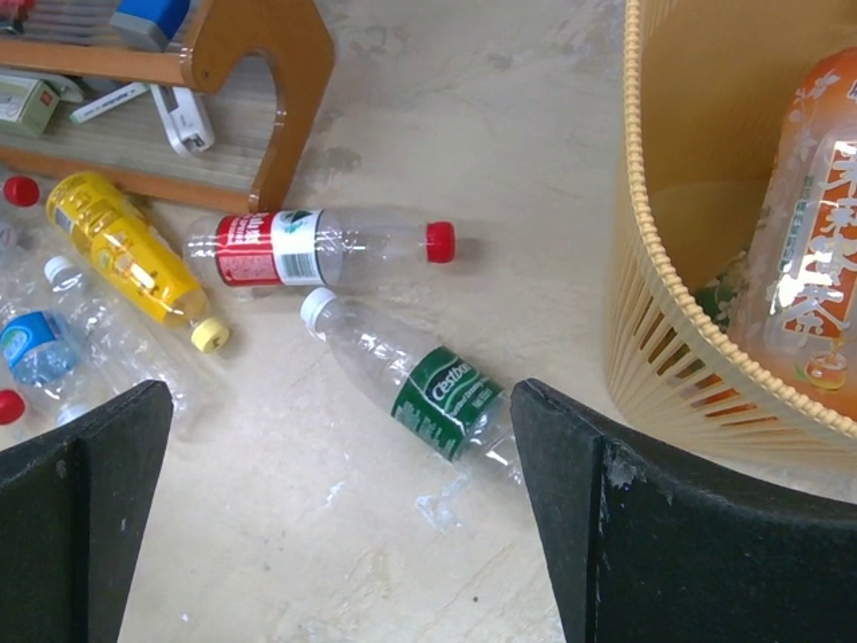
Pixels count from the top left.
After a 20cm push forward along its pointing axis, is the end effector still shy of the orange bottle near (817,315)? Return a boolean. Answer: False
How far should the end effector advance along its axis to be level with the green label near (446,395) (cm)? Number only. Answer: 12.7
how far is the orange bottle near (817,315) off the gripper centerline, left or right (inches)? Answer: 7.6 to the right
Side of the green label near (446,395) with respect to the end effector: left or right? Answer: right
